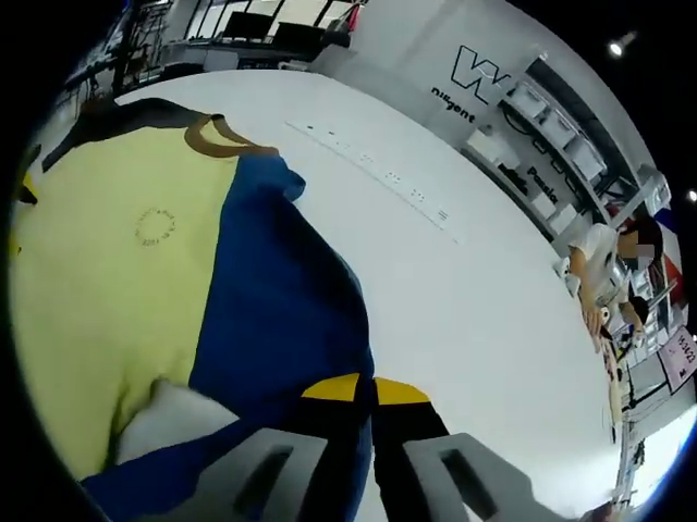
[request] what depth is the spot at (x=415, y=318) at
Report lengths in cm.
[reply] about 16.8 centimetres
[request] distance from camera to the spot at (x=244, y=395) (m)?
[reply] about 0.088 metres
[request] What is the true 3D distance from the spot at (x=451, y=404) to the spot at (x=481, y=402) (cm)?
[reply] about 3.7 centimetres
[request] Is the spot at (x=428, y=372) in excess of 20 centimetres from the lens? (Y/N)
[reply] N
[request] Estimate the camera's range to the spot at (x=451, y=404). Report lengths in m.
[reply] about 0.137 metres
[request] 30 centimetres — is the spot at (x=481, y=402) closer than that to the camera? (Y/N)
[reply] Y
